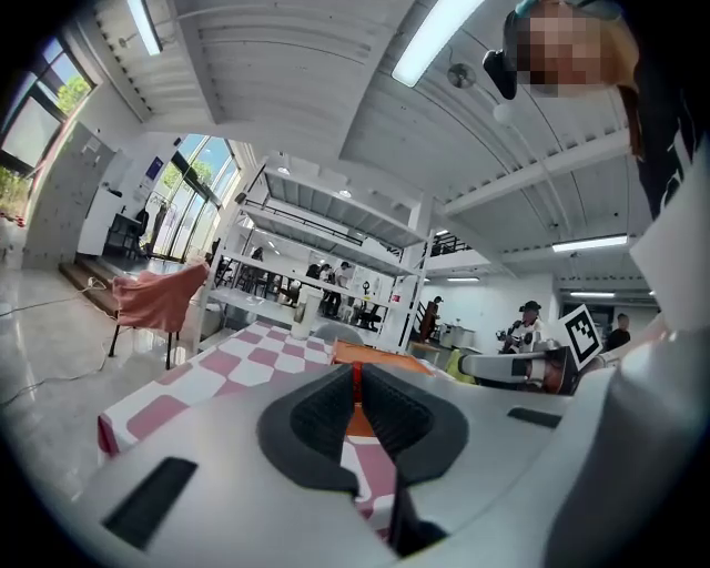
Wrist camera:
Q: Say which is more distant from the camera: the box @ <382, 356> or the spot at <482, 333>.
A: spot at <482, 333>
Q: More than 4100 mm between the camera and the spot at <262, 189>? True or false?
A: True.
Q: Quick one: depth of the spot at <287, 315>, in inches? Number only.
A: 60.9
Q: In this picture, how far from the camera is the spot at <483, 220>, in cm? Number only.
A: 244.6
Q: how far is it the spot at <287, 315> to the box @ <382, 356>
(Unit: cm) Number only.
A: 134.5
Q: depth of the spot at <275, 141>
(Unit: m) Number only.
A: 1.764
